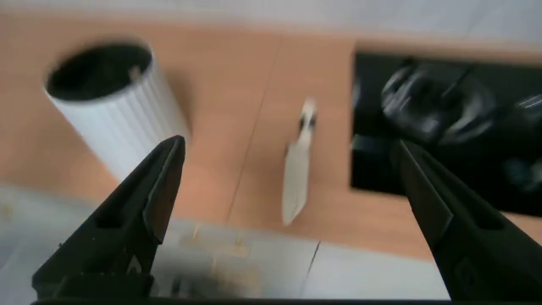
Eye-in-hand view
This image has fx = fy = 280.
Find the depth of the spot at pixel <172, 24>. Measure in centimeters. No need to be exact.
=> Approximately 77 cm.
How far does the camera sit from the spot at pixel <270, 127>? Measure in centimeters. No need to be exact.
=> 55 cm from the camera.
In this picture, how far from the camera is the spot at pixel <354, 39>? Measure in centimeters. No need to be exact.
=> Somewhere near 70 cm.
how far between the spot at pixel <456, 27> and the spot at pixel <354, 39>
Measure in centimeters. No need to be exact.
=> 25 cm or so.
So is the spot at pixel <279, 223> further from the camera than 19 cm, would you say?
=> Yes.
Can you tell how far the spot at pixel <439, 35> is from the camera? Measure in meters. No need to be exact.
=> Its depth is about 0.69 m.
